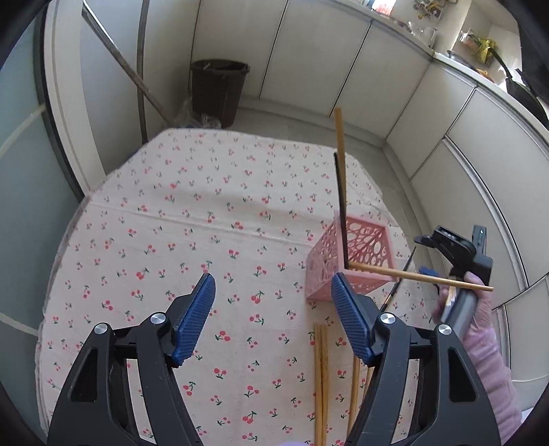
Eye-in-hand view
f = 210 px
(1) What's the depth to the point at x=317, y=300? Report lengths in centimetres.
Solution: The camera is 26.9cm from the point at x=317, y=300.
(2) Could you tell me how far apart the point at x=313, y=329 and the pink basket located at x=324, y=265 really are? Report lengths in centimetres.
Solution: About 8.9cm.
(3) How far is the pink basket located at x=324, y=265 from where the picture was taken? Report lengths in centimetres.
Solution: The camera is 23.5cm from the pink basket located at x=324, y=265.
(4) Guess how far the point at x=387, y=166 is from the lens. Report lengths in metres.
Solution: Estimated at 1.098m.
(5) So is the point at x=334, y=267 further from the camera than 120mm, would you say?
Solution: yes
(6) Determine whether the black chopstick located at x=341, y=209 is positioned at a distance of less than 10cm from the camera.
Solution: no
